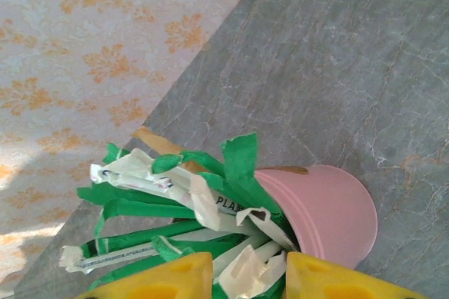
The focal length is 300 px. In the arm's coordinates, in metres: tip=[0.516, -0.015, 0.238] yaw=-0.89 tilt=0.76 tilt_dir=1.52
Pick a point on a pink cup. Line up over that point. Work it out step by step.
Pink cup: at (328, 207)
Going straight down, the gripper lands at: (389, 197)
Gap right in the image: about -0.017 m
Gap up in the image: about 0.002 m
Image right, in the arm's axes = (cos(yaw), sin(yaw)) = (cos(-0.89), sin(-0.89)) = (0.629, -0.777)
Image up, in the arm's axes = (-sin(yaw), cos(yaw)) = (0.777, 0.629)
Move = gap right * image right + gap up * image up = -0.017 * (0.629, -0.777) + 0.002 * (0.777, 0.629) = (-0.009, 0.014) m
Goal = tip + move = (0.516, -0.015) + (-0.009, 0.014) = (0.507, -0.001) m
Length of the move = sqrt((-0.009)^2 + 0.014^2) = 0.017 m
Lined up before the move (within 0.02 m)? 0.017 < 0.02, so yes
